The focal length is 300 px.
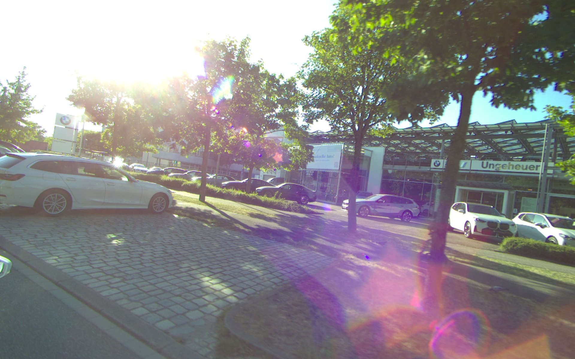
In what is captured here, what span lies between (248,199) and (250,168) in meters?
1.90

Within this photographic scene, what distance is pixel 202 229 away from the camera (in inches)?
317

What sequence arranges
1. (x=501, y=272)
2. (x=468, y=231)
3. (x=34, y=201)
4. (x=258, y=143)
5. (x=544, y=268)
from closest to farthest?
(x=34, y=201) → (x=501, y=272) → (x=544, y=268) → (x=468, y=231) → (x=258, y=143)

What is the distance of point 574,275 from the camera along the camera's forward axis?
8.26 metres

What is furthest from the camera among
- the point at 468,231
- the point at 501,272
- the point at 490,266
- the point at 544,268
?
the point at 468,231

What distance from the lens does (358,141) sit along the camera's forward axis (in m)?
10.3

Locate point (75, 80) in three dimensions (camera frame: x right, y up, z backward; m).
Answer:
(-12.55, 6.04, -17.37)

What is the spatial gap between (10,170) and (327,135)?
3308 cm

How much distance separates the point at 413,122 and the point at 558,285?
18.2 ft

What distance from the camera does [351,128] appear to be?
415 inches

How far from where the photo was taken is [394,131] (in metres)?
11.4

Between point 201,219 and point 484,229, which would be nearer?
point 201,219

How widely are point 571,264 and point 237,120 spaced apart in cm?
1341

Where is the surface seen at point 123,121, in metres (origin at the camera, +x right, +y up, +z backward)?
(-10.26, 3.98, -18.35)

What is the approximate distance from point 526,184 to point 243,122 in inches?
916

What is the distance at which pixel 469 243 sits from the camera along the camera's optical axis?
1197 cm

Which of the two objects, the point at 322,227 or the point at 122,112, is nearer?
the point at 322,227

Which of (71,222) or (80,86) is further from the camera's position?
(80,86)

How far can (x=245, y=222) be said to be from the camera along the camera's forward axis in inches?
395

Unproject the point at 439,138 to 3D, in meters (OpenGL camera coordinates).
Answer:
(14.35, 4.49, -28.13)

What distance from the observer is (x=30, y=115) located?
3217 cm

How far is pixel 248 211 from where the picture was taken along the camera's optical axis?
1306 cm

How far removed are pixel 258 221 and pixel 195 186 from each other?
10.9 meters
